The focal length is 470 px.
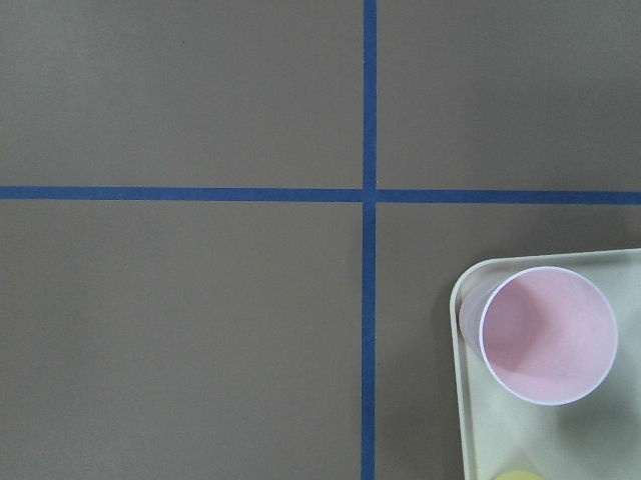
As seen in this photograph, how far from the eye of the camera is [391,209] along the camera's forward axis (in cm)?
34.9

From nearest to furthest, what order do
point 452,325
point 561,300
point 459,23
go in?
point 561,300 < point 452,325 < point 459,23

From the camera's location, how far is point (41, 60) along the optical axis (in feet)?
1.187

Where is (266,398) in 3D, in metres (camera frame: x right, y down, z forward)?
(-0.040, 0.115, 0.343)

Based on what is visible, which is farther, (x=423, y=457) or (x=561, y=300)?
(x=423, y=457)

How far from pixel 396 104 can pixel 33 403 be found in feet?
1.161

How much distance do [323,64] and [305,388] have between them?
245mm

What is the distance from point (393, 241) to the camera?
1.140 ft

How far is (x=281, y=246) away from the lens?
0.349 m

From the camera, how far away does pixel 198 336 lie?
0.347 m

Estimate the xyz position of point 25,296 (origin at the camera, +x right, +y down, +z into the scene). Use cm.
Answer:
(-22.4, 4.1, 35.2)

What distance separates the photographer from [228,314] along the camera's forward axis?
0.347 metres

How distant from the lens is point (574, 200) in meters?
0.346

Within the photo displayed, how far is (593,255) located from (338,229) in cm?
18.6

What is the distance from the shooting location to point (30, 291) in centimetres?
35.2

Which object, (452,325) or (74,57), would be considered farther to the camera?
(74,57)

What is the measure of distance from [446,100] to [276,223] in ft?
0.519

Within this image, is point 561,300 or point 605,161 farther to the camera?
point 605,161

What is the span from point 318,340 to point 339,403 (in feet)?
0.157

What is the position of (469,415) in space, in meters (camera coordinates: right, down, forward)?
(0.107, 0.125, 0.336)

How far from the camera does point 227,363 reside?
0.345 m

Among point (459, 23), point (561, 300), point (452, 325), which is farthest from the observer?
point (459, 23)

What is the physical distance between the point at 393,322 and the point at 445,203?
3.82 inches
